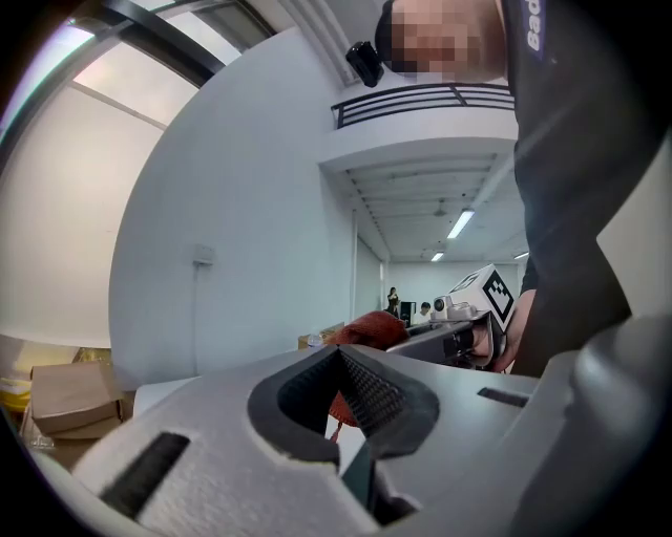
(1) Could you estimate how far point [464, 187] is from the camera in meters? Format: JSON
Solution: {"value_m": 1.7}
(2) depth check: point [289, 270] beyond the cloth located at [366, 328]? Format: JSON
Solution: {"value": true}
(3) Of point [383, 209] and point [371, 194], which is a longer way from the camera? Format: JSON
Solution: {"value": "point [383, 209]"}
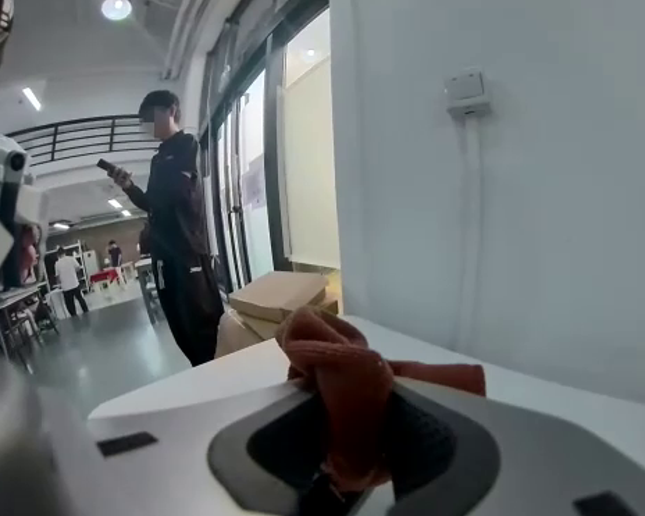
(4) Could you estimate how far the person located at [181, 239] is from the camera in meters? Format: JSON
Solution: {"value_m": 0.9}
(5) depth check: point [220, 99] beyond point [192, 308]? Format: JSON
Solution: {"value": true}
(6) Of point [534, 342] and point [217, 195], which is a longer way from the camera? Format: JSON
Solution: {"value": "point [217, 195]"}
